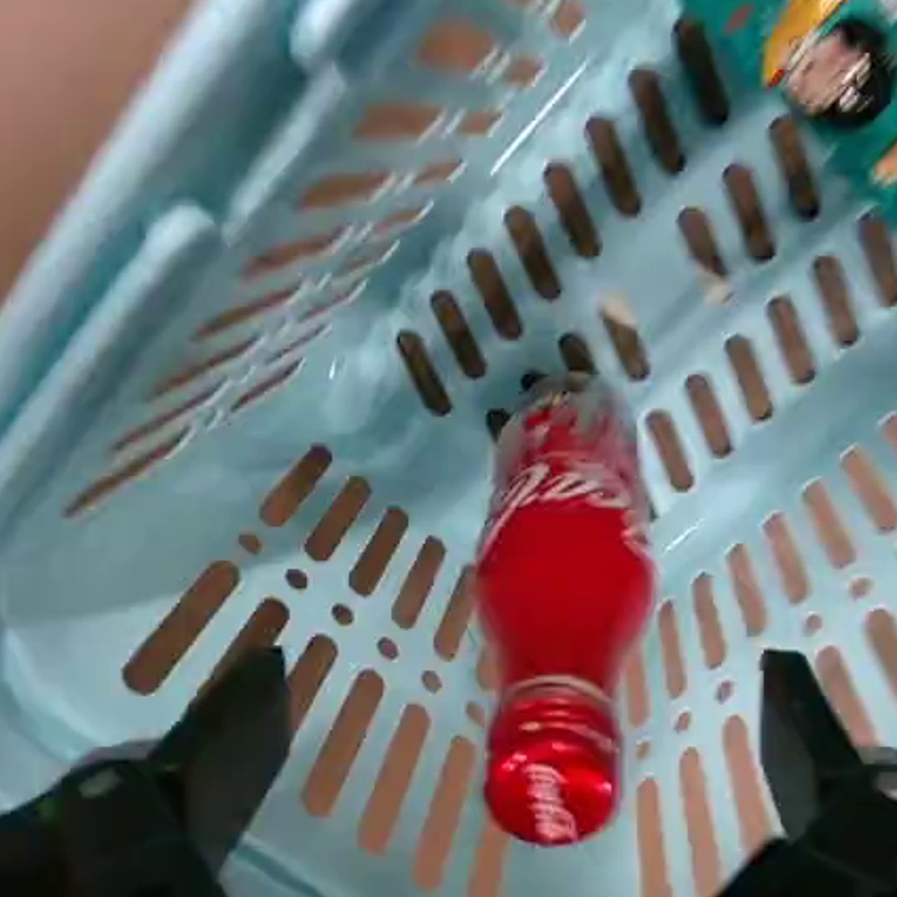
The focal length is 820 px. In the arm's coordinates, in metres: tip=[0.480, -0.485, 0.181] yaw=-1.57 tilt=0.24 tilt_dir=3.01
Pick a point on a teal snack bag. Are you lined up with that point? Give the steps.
Teal snack bag: at (834, 32)
Spot straight below the gripper: (553, 502)
Gap right in the picture ≈ 0.083 m
Gap up in the picture ≈ 0.120 m
Picture right, in the arm's axes = (cos(yaw), sin(yaw)) = (cos(-1.57), sin(-1.57)) = (0.001, -1.000)
Picture up, in the arm's axes = (-sin(yaw), cos(yaw)) = (1.000, 0.001)
Move = gap right · picture right + gap up · picture up = 0.083 · (0.001, -1.000) + 0.120 · (1.000, 0.001) = (0.120, -0.083) m
Target = tip + move = (0.480, -0.485) + (0.120, -0.083) = (0.600, -0.568) m
Length of the move = √(0.120² + (-0.083)²) = 0.146 m
Lined up (within 0.02 m)? 0.146 ≥ 0.02, so no
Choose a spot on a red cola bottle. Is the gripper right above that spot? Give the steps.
Red cola bottle: at (559, 656)
Spot straight below the gripper: (553, 502)
Gap right in the picture ≈ 0.005 m
Gap up in the picture ≈ -0.013 m
Picture right, in the arm's axes = (cos(yaw), sin(yaw)) = (cos(-1.57), sin(-1.57)) = (0.001, -1.000)
Picture up, in the arm's axes = (-sin(yaw), cos(yaw)) = (1.000, 0.001)
Move = gap right · picture right + gap up · picture up = 0.005 · (0.001, -1.000) + (-0.013) · (1.000, 0.001) = (-0.013, -0.005) m
Target = tip + move = (0.480, -0.485) + (-0.013, -0.005) = (0.467, -0.490) m
Length of the move = √((-0.013)² + (-0.005)²) = 0.014 m
Lined up (within 0.02 m)? 0.014 < 0.02, so yes
